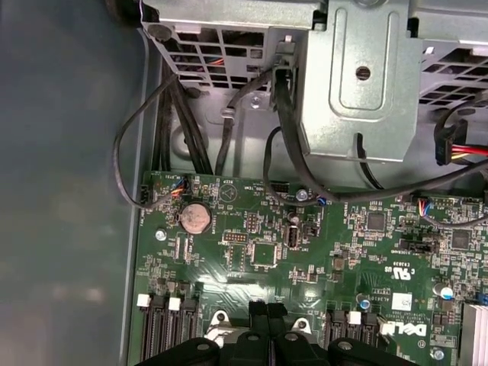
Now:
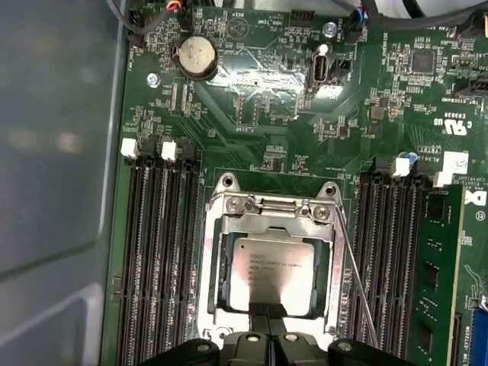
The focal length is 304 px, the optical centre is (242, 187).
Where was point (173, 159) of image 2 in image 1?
[177, 309]
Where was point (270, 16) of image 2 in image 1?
[254, 183]
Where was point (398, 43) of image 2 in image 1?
[356, 206]
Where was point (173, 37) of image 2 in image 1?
[176, 199]
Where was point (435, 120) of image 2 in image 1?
[386, 267]
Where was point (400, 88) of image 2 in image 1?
[358, 242]
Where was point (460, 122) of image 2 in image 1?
[406, 269]
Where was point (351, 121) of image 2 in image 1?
[319, 269]
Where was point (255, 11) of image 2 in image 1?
[242, 179]
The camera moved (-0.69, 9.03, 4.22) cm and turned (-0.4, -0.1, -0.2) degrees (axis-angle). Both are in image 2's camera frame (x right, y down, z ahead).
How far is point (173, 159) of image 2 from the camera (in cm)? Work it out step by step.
In image 1: (177, 309)
Lens distortion: small
With the camera's turn undone = (177, 309) rotated by (0.4, 0.1, 0.2) degrees = (177, 306)
Parallax in y = 306 - 159 = 147 px
Pixels from centre = 306 - 187 = 119 px
Depth = (focal length × move down - pixels from centre × move ahead) / parallax = (304 × 9.03 - 119 × 4.22) / 147 = (2745.12 - 502.18) / 147 = 2242.94 / 147 = 15.3 cm
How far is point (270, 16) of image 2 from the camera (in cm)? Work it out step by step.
In image 1: (254, 183)
Lens distortion: small
With the camera's turn undone = (254, 183) rotated by (0.4, 0.1, 0.2) degrees = (255, 181)
Parallax in y = 181 - 16 = 165 px
Pixels from centre = 181 - 187 = -6 px
Depth = (focal length × move down - pixels from centre × move ahead) / parallax = (304 × 9.03 - (-6) × 4.22) / 165 = (2745.12 - (-25.32)) / 165 = 2770.44 / 165 = 16.8 cm
